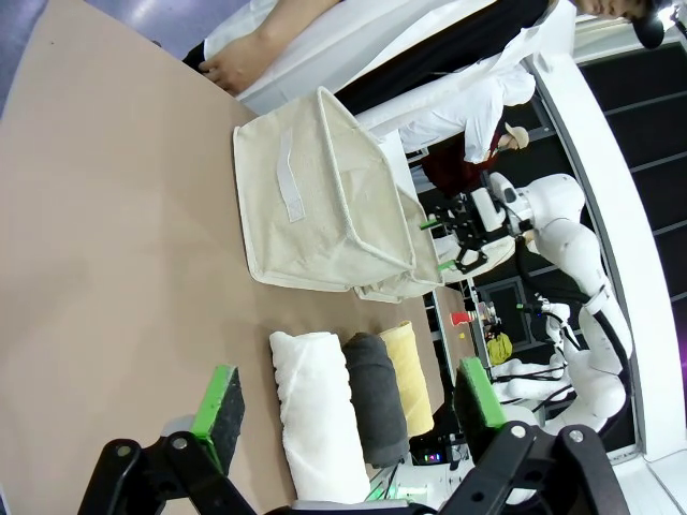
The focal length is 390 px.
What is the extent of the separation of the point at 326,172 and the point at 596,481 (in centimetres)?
39.1

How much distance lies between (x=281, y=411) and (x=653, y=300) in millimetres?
4132

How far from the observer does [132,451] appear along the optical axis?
0.274 feet

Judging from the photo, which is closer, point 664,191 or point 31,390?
point 31,390

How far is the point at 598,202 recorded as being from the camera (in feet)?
10.853

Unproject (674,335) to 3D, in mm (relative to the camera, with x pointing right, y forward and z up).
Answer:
(3364, 2850, -723)

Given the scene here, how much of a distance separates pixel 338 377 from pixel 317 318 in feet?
0.516

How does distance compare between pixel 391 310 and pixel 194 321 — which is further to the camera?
pixel 391 310

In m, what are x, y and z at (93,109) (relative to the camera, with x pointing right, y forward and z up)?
(-0.225, 0.282, 0.139)

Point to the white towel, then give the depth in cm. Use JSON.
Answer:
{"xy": [318, 420], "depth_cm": 38.6}

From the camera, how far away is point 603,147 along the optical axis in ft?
10.793

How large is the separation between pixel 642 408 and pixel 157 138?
14.282 feet

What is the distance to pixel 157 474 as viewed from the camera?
0.276 ft

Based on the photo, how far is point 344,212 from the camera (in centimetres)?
40.7

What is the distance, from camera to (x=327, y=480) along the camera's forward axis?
0.367 metres

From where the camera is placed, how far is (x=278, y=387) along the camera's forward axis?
1.358 ft

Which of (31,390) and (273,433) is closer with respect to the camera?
(31,390)

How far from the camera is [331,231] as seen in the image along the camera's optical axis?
41.6 cm
